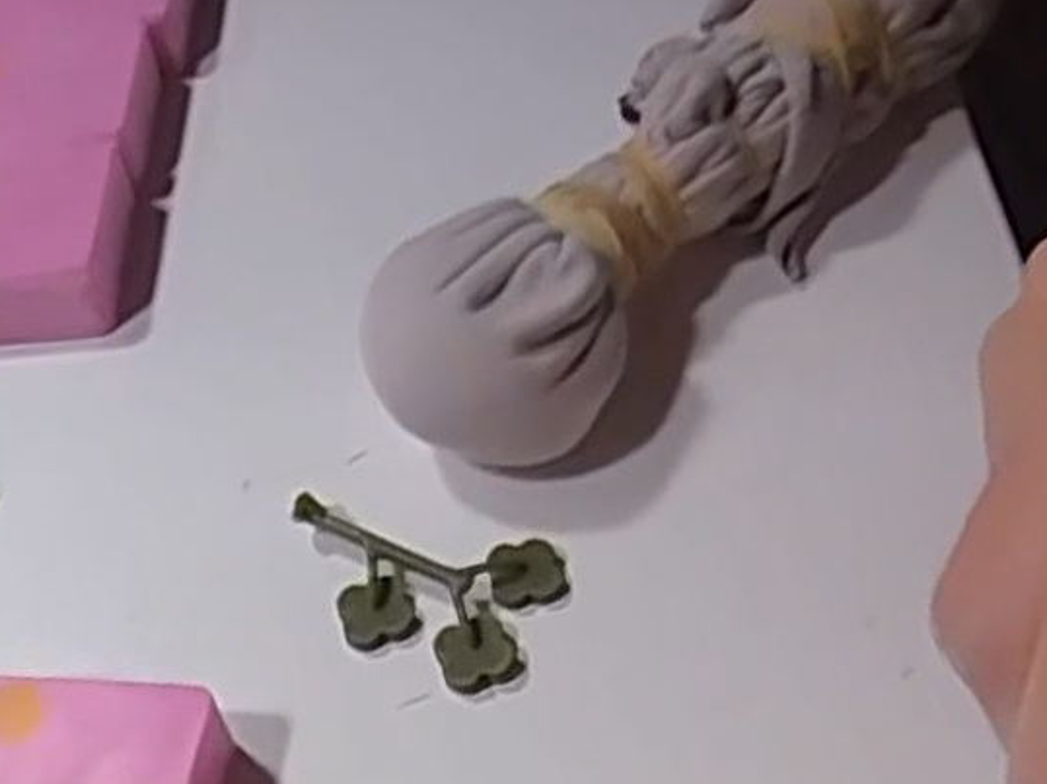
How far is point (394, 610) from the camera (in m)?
0.260
